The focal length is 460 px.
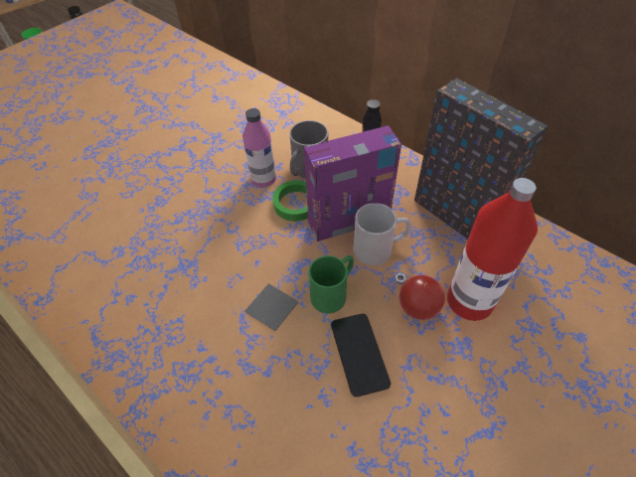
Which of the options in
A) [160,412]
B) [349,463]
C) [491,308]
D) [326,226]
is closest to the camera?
[349,463]

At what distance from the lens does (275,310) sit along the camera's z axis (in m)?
0.873

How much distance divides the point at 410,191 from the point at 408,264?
0.205 m

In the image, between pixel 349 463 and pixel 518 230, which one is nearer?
pixel 518 230

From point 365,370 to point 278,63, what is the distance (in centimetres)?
122.5

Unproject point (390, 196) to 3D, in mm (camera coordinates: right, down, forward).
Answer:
(147, -86, 939)

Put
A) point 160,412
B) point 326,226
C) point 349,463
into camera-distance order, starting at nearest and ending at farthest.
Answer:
point 349,463
point 160,412
point 326,226

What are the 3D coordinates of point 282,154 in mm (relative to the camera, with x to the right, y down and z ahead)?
(-87, -208, 1142)

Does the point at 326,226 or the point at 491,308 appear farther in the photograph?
the point at 326,226

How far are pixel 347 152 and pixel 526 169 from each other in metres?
0.316

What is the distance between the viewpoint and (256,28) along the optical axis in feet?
5.277

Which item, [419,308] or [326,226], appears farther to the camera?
[326,226]

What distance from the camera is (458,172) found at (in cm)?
88.1

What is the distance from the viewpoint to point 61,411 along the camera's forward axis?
1.404 meters

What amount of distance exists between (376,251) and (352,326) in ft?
0.503

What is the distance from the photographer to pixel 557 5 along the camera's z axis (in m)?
0.932

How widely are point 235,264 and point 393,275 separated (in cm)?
32.0

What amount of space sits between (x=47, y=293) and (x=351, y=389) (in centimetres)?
62.2

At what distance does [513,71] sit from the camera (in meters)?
1.079

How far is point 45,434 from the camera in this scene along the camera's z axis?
4.477 ft

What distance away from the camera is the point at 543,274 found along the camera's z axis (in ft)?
2.989

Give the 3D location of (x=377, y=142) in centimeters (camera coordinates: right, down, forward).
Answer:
(10.7, -17.4, 83.8)

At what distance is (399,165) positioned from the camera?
3.637 ft
